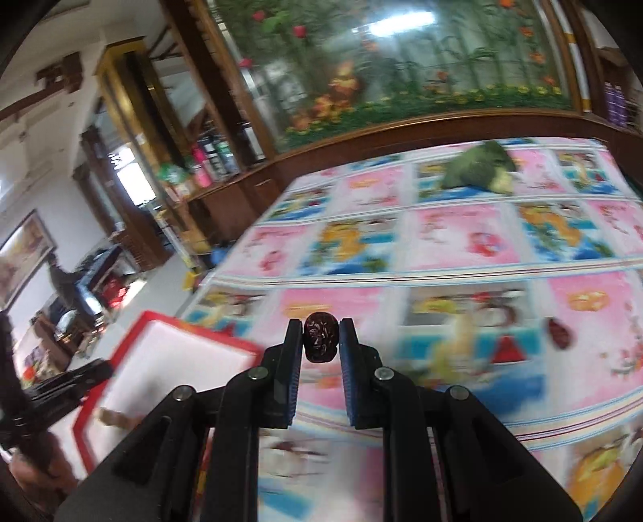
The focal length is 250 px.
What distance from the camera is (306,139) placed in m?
1.265

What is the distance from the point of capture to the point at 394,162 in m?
0.447

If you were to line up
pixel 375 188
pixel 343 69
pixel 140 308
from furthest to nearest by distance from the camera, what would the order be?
pixel 140 308 > pixel 343 69 > pixel 375 188

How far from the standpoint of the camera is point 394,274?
25.1 cm

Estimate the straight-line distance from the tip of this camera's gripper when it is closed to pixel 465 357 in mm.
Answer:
116

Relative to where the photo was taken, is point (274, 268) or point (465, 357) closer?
point (465, 357)

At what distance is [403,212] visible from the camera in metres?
0.336

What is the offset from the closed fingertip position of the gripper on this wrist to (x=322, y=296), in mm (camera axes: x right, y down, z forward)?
(3, -3, 140)

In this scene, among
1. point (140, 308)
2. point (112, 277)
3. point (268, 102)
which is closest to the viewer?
point (268, 102)

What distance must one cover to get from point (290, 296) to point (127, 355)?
11.28 inches

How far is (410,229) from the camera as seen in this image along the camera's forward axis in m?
0.299

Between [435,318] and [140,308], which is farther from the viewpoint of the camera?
[140,308]

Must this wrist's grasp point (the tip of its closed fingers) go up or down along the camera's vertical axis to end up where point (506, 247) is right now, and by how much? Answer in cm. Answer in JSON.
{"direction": "up", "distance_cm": 5.5}

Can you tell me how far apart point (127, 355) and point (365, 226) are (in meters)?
0.421

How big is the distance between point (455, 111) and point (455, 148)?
2.576 ft

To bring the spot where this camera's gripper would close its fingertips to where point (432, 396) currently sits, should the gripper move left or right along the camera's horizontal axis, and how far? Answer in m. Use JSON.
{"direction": "right", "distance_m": 0.037}

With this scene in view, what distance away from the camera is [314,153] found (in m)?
1.242

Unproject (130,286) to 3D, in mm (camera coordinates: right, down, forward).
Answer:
(-3102, 356, 3220)

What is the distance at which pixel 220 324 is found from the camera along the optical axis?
299 millimetres

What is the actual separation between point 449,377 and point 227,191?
1562 mm

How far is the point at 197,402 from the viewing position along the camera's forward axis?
65 mm

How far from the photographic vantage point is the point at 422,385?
15.2 centimetres

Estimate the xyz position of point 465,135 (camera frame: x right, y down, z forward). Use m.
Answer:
(0.676, -0.596, 0.876)

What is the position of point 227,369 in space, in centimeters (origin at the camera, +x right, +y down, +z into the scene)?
(-9.2, 10.6, 22.3)

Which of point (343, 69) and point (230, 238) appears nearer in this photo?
point (343, 69)

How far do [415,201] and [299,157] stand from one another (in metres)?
1.101

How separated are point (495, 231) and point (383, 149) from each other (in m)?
1.018
